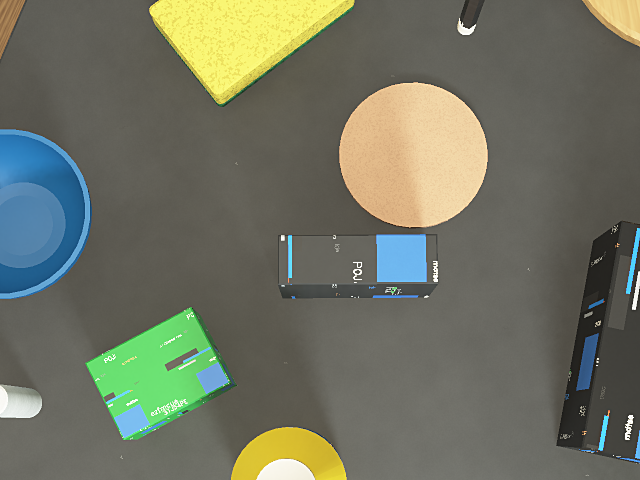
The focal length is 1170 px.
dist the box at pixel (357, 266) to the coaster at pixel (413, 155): 10.9 cm
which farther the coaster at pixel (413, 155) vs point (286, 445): the coaster at pixel (413, 155)
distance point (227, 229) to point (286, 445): 17.5 cm
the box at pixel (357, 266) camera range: 64.4 cm
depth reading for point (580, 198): 72.0 cm
